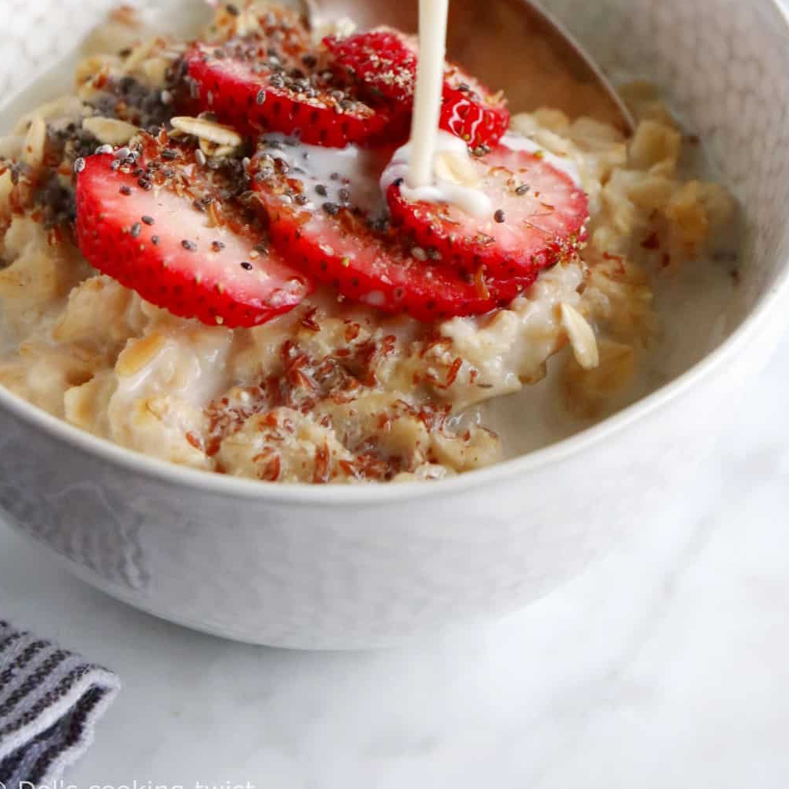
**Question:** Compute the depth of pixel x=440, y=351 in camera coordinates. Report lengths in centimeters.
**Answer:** 30.5 cm or so.

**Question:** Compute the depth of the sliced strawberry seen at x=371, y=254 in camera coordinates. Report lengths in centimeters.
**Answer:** 30.9 cm or so.

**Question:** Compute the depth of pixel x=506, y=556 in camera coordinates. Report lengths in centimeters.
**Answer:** 27.6 cm or so.

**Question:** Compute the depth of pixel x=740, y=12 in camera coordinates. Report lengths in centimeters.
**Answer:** 33.8 cm or so.

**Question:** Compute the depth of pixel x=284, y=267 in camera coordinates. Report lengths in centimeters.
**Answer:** 30.7 cm or so.

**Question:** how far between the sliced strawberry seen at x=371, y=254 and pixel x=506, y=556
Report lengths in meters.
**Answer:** 0.049 m

